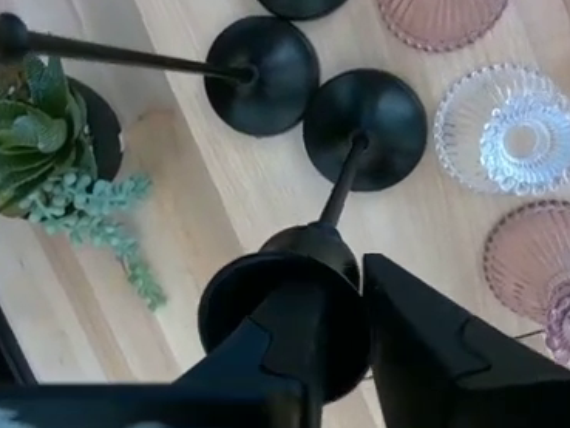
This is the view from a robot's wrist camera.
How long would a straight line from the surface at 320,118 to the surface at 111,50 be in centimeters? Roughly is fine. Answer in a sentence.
The vector from the surface at 320,118 to the surface at 111,50 has a length of 15 centimetres.
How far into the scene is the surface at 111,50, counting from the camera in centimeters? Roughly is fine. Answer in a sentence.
The camera's distance to the surface at 111,50 comes out to 15 centimetres.
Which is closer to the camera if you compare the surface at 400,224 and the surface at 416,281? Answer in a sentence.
From the camera's viewpoint, the closer of the surface at 400,224 and the surface at 416,281 is the surface at 416,281.
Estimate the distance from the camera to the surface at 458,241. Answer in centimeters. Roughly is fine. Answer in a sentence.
The camera's distance to the surface at 458,241 comes out to 29 centimetres.
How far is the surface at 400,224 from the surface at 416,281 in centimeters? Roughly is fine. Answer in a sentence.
A straight line from the surface at 400,224 to the surface at 416,281 would be 21 centimetres long.
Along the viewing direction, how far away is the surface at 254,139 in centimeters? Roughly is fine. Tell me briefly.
The surface at 254,139 sits 31 centimetres from the camera.
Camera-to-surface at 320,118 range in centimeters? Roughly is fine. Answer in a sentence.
From where the picture was taken, the surface at 320,118 is about 28 centimetres away.
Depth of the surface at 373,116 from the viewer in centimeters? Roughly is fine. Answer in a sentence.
From the look of it, the surface at 373,116 is 27 centimetres from the camera.
